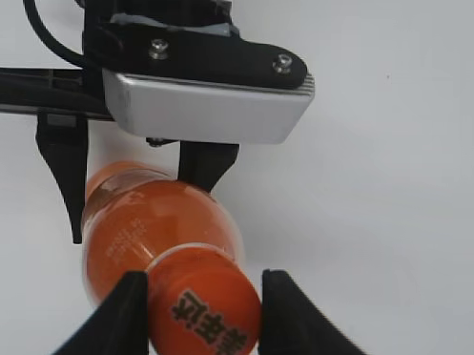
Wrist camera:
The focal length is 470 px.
[request] If this photo were rotated a quarter turn anticlockwise, which part would the bottle at column 152, row 230 end up in, bottom or top?
[reply] Bottom
[request] Measuring distance in pixels from the image's bottom edge, which of the cap at column 204, row 323 or the bottle at column 152, row 230 is closer?
[reply] The cap
